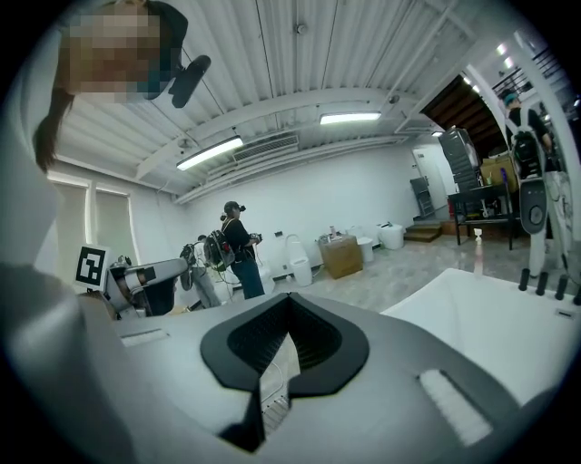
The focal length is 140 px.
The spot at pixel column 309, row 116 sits 2.00 m from the camera.
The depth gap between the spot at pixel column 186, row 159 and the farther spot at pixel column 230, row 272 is 1.34 m.
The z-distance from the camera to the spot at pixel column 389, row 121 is 2.36 m.
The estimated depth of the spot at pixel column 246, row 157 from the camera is 2.35 m.
